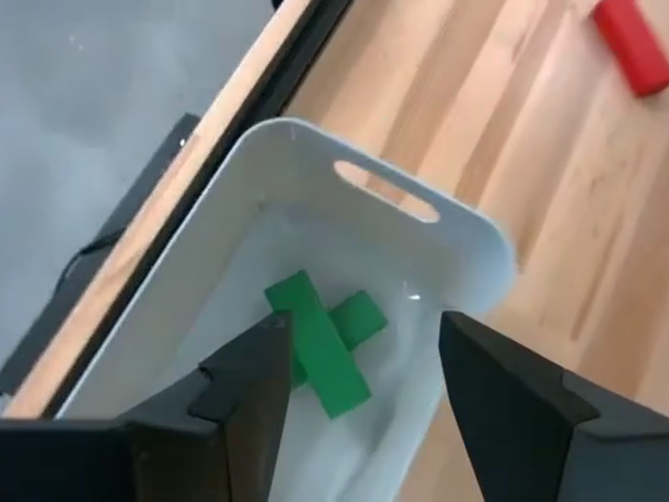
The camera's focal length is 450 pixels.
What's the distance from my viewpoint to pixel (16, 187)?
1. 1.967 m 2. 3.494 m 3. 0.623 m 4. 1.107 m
4

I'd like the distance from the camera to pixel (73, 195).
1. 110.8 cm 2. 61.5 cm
1

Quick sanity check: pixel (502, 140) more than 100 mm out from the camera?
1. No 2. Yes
2

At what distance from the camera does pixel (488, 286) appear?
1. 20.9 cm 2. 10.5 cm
1

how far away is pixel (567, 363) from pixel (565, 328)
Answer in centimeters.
2.1 cm

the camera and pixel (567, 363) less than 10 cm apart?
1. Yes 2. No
2

